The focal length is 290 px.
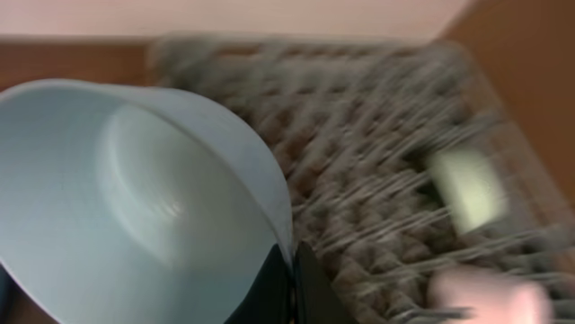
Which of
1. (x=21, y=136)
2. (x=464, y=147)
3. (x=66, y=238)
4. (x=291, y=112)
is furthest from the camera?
(x=464, y=147)

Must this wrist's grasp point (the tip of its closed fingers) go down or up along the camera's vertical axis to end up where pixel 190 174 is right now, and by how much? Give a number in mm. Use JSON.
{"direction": "up", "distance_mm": 29}

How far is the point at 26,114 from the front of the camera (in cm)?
9.9

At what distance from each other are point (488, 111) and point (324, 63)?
353 mm

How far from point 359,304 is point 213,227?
28.3 cm

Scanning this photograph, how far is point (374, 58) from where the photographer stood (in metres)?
0.482

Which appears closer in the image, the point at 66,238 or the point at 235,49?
the point at 66,238

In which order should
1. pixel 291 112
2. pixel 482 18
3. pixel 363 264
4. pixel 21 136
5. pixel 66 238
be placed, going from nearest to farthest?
pixel 21 136 → pixel 66 238 → pixel 363 264 → pixel 291 112 → pixel 482 18

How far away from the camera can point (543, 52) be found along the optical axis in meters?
0.466

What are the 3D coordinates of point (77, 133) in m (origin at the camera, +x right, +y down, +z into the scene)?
(-0.084, -0.011, 0.117)

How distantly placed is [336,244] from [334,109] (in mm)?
197

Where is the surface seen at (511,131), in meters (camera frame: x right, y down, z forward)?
(0.413, -0.052, 0.525)

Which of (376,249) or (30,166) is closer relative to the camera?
(30,166)

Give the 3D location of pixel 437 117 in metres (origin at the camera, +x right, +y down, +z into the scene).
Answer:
(0.249, -0.070, 0.474)

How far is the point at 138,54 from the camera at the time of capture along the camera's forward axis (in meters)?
0.444

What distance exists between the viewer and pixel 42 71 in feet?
1.282

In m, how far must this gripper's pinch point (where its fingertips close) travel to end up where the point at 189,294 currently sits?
0.071

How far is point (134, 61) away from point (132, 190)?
1.225ft

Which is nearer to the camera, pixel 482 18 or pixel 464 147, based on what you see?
pixel 464 147

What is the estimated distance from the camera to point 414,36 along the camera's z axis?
609 millimetres

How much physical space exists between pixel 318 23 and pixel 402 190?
312mm

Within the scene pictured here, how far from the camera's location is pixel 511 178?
1.502ft

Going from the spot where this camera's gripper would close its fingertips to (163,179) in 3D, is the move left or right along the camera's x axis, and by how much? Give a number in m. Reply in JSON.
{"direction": "left", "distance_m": 0.057}

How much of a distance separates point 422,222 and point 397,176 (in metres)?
0.073

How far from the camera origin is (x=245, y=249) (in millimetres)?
136

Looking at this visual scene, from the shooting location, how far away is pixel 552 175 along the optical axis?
0.479 m

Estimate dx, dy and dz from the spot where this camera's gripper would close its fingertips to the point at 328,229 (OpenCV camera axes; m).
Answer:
(0.057, 0.054, 0.285)
